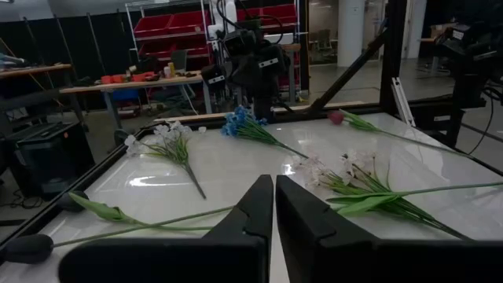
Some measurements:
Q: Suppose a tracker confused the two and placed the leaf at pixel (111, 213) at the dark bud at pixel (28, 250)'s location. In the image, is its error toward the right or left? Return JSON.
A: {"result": "left"}
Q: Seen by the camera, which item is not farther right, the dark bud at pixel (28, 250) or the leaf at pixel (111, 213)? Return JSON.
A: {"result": "the dark bud"}
